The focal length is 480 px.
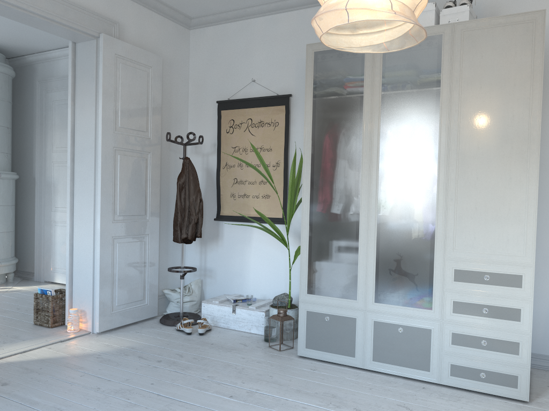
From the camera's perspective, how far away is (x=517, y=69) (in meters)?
2.65

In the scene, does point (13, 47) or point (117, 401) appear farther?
point (13, 47)

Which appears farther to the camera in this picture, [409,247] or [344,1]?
[409,247]

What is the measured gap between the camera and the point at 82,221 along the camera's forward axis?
3807 millimetres

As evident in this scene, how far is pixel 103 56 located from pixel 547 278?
361 cm

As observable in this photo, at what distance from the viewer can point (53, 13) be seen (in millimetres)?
3329

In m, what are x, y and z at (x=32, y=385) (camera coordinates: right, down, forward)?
(-1.39, 0.98, 2.73)

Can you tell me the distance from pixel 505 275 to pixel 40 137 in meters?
5.42

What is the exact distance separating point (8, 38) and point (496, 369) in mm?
5694

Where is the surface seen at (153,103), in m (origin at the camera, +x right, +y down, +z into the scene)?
(-1.06, -0.97, 4.15)

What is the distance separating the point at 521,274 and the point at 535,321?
2.80 ft

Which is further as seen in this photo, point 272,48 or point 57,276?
point 57,276

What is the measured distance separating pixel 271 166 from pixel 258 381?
78.0 inches

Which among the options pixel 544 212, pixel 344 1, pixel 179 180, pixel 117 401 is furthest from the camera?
pixel 179 180

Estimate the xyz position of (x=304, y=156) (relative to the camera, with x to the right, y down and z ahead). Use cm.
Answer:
(21, -40, 328)

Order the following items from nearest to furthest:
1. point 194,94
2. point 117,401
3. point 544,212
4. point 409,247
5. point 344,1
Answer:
point 344,1, point 117,401, point 544,212, point 194,94, point 409,247

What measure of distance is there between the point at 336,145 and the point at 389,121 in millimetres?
741

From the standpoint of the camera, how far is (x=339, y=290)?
5855 millimetres

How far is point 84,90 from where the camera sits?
3.78m

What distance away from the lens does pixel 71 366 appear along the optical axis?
3.05 meters

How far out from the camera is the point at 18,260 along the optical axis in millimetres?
6206

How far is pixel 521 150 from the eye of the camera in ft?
8.69

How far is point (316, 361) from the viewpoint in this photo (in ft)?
10.7
